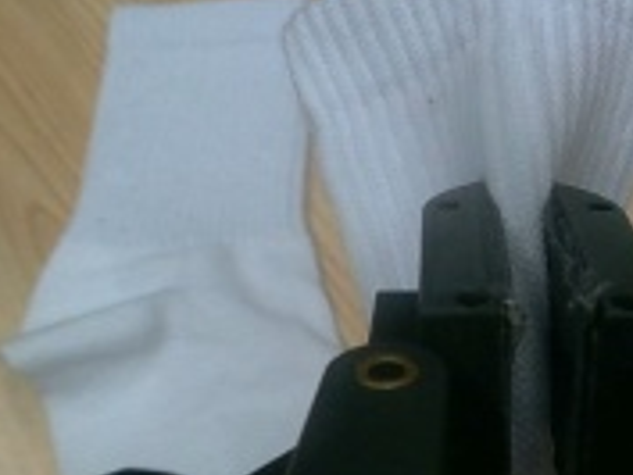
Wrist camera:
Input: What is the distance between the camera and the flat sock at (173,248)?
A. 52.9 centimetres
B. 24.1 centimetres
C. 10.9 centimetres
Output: B. 24.1 centimetres
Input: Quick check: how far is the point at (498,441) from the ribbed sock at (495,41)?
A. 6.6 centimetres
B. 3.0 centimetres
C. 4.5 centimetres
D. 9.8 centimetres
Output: A. 6.6 centimetres
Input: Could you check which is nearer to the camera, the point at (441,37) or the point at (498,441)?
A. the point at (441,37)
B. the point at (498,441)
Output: B. the point at (498,441)
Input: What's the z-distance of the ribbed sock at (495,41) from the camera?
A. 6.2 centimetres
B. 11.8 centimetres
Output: B. 11.8 centimetres
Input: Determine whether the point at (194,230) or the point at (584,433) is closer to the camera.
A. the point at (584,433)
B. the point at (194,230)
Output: A. the point at (584,433)
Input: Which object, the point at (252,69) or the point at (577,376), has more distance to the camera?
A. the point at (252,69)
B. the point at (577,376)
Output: A. the point at (252,69)
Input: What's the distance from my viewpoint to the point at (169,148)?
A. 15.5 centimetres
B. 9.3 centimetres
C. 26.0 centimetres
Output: C. 26.0 centimetres
